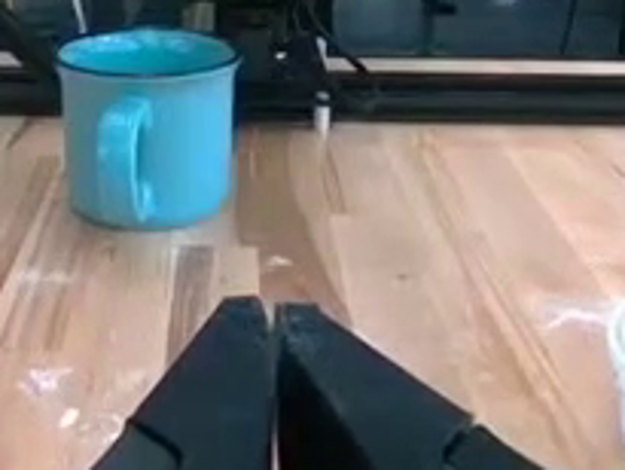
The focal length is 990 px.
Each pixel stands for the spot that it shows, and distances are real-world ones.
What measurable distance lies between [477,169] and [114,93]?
0.270 metres

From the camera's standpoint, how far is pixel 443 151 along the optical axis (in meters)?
0.706

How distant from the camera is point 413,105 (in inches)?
30.44

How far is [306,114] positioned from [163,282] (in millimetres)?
283

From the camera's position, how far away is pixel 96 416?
0.404m

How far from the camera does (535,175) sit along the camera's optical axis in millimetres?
679

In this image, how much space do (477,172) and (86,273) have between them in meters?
0.284

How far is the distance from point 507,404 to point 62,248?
252 millimetres

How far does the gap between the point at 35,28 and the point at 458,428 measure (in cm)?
72.8

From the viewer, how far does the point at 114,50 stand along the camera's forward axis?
0.582 metres

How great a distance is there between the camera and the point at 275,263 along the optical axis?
537 millimetres

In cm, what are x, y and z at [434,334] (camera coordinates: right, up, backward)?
(5.6, -4.6, -48.3)

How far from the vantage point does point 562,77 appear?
846 mm

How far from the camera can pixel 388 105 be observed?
771mm

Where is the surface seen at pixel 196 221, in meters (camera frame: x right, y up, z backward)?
(-0.069, 0.008, -0.576)

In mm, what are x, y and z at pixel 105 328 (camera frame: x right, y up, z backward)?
(-100, -44, -466)

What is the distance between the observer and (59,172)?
0.635m
